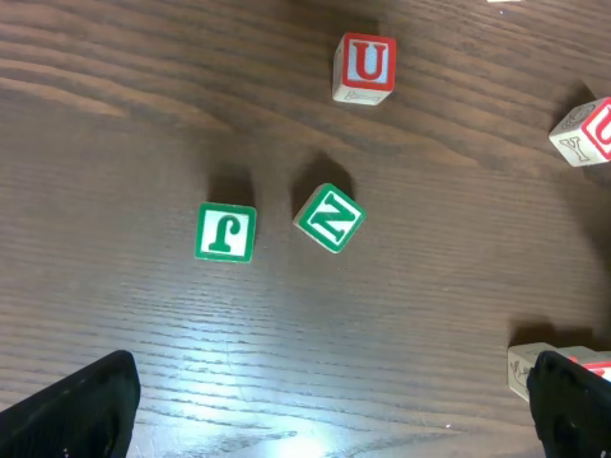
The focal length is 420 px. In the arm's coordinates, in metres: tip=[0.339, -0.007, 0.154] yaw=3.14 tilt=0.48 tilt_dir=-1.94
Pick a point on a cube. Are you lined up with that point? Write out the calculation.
Cube: at (227, 222)
Spot straight below the gripper: (279, 281)
Error right in the picture ≈ -0.030 m
Error up in the picture ≈ 0.036 m
Picture right, in the arm's axes = (cos(yaw), sin(yaw)) = (cos(3.14), sin(3.14)) = (-1.000, 0.002)
Picture up, in the arm's axes = (-sin(yaw), cos(yaw)) = (-0.002, -1.000)
Move = error right * picture right + error up * picture up = -0.030 * (-1.000, 0.002) + 0.036 * (-0.002, -1.000) = (0.030, -0.036) m
Target = tip + move = (0.339, -0.007) + (0.030, -0.036) = (0.369, -0.043) m
Distance to move = sqrt(0.030^2 + (-0.036)^2) = 0.047 m
Lined up (within 0.02 m)? 0.047 >= 0.02, so no
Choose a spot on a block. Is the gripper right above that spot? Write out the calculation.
Block: at (595, 131)
Spot straight below the gripper: (279, 281)
Error right in the picture ≈ 0.192 m
Error up in the picture ≈ 0.094 m
Picture right, in the arm's axes = (cos(yaw), sin(yaw)) = (cos(3.14), sin(3.14)) = (-1.000, 0.002)
Picture up, in the arm's axes = (-sin(yaw), cos(yaw)) = (-0.002, -1.000)
Move = error right * picture right + error up * picture up = 0.192 * (-1.000, 0.002) + 0.094 * (-0.002, -1.000) = (-0.192, -0.094) m
Target = tip + move = (0.339, -0.007) + (-0.192, -0.094) = (0.147, -0.101) m
Distance to move = sqrt((-0.192)^2 + (-0.094)^2) = 0.214 m
Lined up (within 0.02 m)? 0.214 >= 0.02, so no
